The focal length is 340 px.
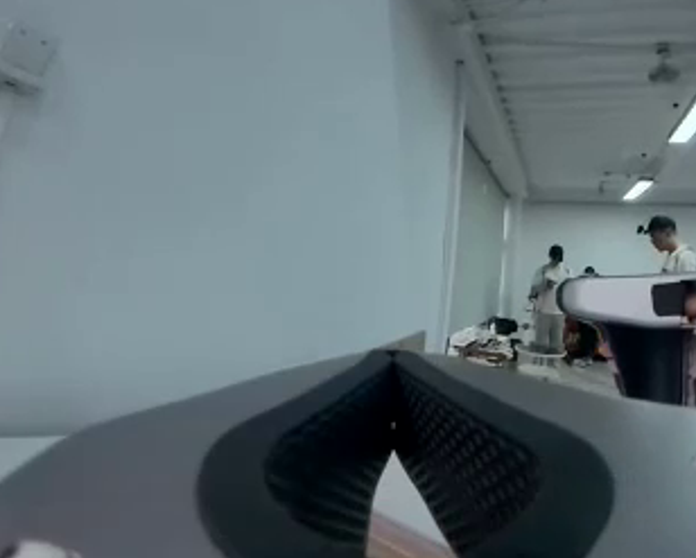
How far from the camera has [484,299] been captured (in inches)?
161.53

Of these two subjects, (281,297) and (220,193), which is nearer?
(220,193)

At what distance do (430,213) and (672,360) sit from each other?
1.589 meters

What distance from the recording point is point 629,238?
13.993 feet

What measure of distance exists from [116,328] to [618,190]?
5784mm

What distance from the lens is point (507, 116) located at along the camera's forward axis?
2.932 metres

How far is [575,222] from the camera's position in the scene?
15.258ft

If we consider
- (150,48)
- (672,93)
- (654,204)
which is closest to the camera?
(150,48)

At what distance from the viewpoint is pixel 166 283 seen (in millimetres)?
615

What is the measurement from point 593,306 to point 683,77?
3150mm

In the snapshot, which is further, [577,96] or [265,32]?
[577,96]

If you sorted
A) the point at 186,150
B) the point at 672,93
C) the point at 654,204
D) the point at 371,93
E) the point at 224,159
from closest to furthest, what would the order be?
the point at 186,150, the point at 224,159, the point at 371,93, the point at 672,93, the point at 654,204

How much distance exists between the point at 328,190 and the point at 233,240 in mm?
359

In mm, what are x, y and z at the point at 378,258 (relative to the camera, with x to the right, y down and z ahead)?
(113, -74, 1286)

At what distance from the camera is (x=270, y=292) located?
847 mm

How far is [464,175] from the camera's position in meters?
2.923

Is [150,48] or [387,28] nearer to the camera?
[150,48]

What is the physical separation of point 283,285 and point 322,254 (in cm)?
16.8

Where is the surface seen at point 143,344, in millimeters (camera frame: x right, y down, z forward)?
(-363, 130, 593)

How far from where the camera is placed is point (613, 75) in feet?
6.091

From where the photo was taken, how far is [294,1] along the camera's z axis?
70.2 cm

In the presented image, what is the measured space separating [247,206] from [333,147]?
365 mm

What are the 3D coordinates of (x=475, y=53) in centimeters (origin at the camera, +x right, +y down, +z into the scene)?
(84.1, -147.2, 181.4)
